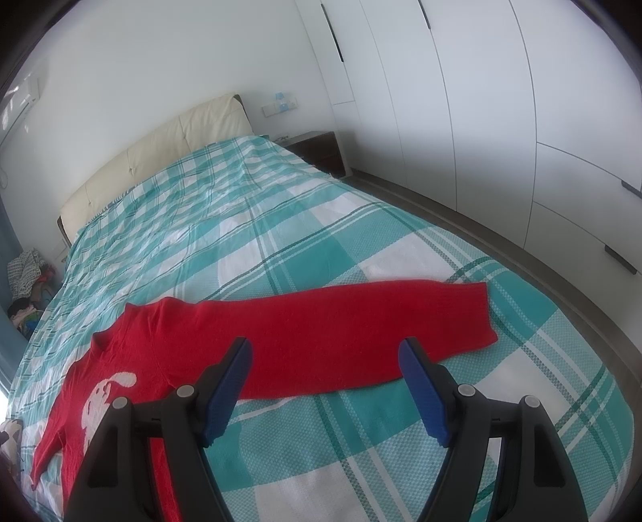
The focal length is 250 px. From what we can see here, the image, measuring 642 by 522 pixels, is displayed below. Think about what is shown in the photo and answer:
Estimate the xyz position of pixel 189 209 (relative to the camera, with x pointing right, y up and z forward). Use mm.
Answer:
(-527, 259, 841)

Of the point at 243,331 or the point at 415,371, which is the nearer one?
the point at 415,371

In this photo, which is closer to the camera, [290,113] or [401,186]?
[401,186]

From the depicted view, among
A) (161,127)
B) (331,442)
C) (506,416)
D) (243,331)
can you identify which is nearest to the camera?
(506,416)

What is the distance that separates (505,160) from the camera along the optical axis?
62.1 cm

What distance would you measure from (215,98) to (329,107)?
2.843 feet

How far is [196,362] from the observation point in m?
0.246

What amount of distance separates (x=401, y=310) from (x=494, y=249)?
0.915 meters

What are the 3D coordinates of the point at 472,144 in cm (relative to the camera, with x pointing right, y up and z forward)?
(57.4, 50.7, 72.9)

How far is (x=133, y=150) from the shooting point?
1110 millimetres

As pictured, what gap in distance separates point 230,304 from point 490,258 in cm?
31.5

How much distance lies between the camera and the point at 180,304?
33.2cm

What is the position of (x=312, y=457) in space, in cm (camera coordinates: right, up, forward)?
(-0.9, -13.9, 15.2)

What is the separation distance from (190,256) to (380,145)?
1307 millimetres

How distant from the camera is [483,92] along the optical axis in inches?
21.07

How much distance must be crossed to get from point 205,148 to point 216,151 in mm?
94

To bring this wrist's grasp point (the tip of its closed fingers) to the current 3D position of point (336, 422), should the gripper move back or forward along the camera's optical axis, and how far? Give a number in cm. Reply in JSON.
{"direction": "forward", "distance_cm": 4.2}

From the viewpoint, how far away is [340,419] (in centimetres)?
17.2

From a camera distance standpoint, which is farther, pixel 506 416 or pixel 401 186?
pixel 401 186

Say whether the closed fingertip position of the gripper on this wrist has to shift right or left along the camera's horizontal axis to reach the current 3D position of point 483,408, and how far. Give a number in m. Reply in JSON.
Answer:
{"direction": "right", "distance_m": 0.051}

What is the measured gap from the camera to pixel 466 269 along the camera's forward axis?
21.9cm

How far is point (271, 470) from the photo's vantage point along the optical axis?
0.148 meters

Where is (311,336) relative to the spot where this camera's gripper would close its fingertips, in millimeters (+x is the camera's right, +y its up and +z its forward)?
(-14, -21, 101)

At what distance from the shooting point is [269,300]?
282mm

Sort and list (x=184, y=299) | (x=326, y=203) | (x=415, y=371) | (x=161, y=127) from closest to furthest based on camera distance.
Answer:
(x=415, y=371)
(x=184, y=299)
(x=326, y=203)
(x=161, y=127)

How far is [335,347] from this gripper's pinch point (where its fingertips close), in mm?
92

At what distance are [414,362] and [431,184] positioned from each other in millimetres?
1224
